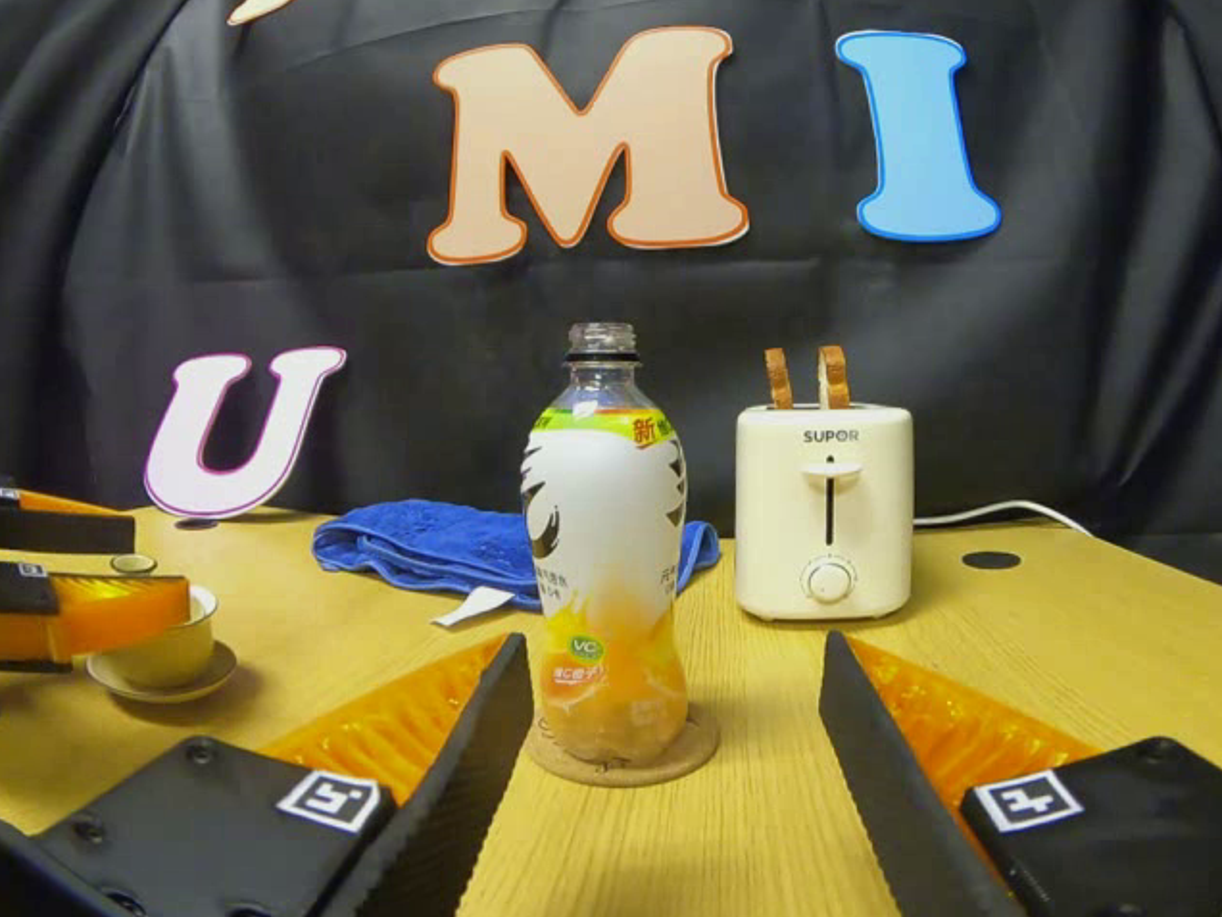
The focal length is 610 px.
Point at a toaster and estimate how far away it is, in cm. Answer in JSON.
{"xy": [827, 456], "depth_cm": 40.7}
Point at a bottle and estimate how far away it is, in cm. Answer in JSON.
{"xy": [604, 456], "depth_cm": 21.7}
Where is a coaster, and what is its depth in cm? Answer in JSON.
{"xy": [690, 750], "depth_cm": 25.0}
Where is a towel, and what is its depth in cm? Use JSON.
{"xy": [425, 543], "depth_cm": 50.6}
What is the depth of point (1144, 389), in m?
0.599
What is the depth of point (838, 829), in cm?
18.0
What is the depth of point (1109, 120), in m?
0.579
